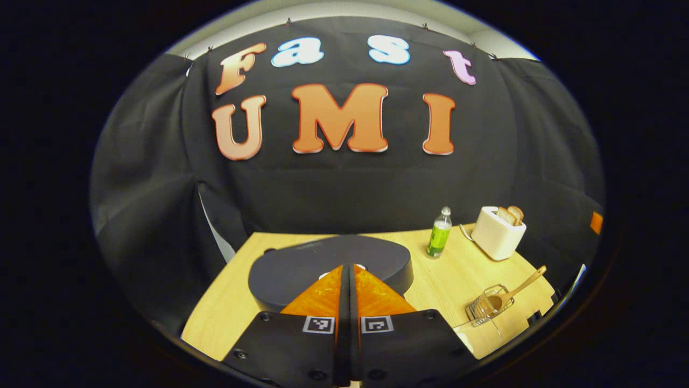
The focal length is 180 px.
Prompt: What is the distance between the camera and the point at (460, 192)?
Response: about 69.6 cm

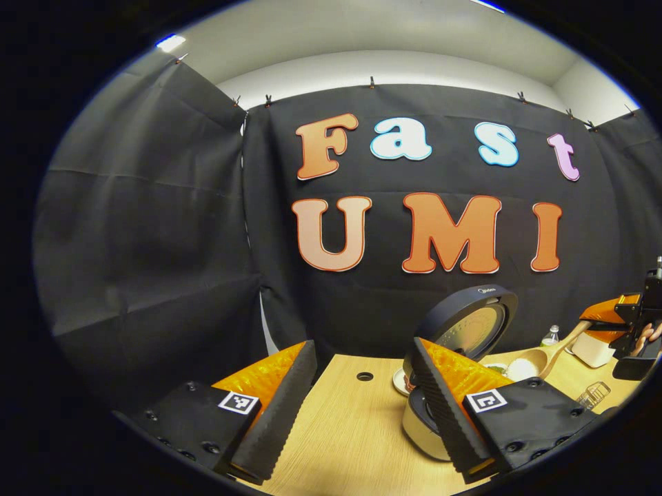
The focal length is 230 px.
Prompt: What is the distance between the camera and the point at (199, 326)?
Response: about 62.8 cm

